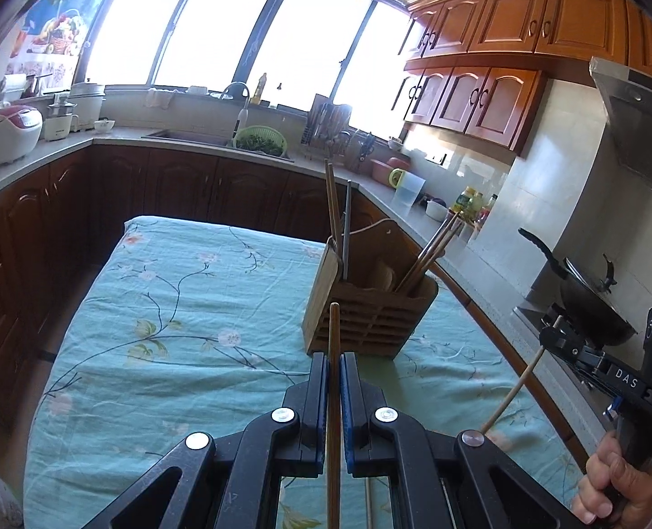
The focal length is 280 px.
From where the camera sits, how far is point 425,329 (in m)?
0.47

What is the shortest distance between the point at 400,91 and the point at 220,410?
232.6cm

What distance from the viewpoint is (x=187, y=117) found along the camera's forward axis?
1544 mm

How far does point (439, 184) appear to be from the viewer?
1624 mm

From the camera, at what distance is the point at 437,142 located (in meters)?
1.69

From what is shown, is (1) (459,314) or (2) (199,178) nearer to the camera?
(1) (459,314)

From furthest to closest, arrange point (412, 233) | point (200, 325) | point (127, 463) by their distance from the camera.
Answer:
point (412, 233), point (200, 325), point (127, 463)

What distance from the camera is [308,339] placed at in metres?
0.37

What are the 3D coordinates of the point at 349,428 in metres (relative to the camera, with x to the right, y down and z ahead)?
(0.007, 0.047, 0.071)

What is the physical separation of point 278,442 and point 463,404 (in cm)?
36.6

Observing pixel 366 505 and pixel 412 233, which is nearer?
pixel 366 505

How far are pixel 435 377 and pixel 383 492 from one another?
0.21 m

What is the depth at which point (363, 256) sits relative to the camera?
1.204 feet

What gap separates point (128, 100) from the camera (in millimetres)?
1327

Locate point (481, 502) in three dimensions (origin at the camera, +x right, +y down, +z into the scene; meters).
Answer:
(0.035, 0.052, 0.038)

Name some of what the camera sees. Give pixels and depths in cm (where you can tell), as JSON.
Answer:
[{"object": "floral tablecloth", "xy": [171, 325], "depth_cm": 31.6}, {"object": "dark wooden chopstick", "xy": [333, 343]}, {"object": "wooden utensil holder", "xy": [370, 306], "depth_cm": 33.8}]

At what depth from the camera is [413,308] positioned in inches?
13.62

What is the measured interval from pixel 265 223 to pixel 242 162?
0.34m
